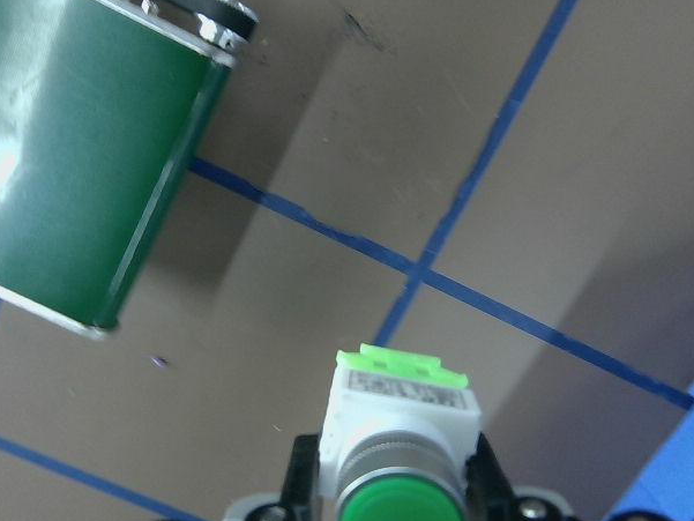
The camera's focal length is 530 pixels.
distance camera the point at <550, 386>
Its depth is about 368 millimeters.
Estimate the true distance between the point at <419, 401> and the point at <252, 45>.
approx 245 millimeters
When you look at this photo, can you tell me which of the two, the point at <419, 401> or the point at <155, 13>, is positioned farther away from the camera that took it?
The point at <155, 13> is farther.
